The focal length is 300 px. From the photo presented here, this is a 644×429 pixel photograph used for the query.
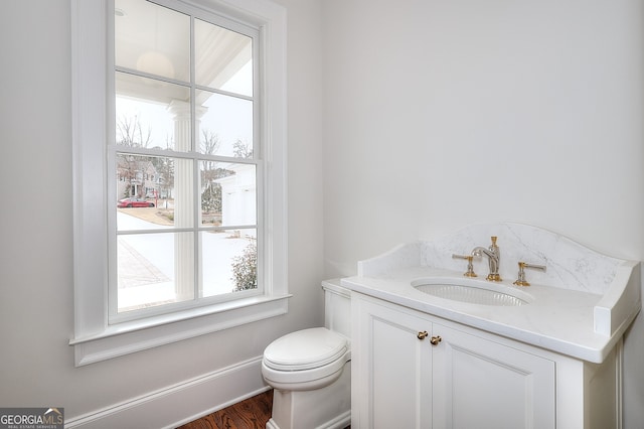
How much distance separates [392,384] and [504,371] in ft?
1.47

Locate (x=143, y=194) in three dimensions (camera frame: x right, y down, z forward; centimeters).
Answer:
(-96, -11, 162)

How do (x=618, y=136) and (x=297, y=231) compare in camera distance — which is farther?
(x=297, y=231)

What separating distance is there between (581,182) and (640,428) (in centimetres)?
84

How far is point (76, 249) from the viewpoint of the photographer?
1.38 meters

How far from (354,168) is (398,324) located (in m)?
1.15

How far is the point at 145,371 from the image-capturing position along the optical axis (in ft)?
5.09

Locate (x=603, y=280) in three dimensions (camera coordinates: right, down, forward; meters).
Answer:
(0.99, 0.23, 1.07)

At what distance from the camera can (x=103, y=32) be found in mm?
1445

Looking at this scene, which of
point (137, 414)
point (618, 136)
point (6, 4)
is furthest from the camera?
point (137, 414)

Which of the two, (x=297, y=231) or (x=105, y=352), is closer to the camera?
(x=105, y=352)

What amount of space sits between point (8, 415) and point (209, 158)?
144cm

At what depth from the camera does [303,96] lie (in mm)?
2176

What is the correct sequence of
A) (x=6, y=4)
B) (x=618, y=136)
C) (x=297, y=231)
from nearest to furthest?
1. (x=618, y=136)
2. (x=6, y=4)
3. (x=297, y=231)

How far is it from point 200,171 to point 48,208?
0.71 m

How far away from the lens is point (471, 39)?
1.43 metres

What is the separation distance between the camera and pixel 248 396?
1.87 meters

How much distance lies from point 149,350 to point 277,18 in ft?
6.97

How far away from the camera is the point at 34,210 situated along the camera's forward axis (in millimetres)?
1311

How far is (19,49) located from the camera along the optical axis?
1280mm

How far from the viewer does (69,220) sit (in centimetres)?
138

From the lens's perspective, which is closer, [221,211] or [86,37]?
[86,37]

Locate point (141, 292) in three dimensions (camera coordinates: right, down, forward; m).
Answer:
(-0.96, 0.41, 1.61)
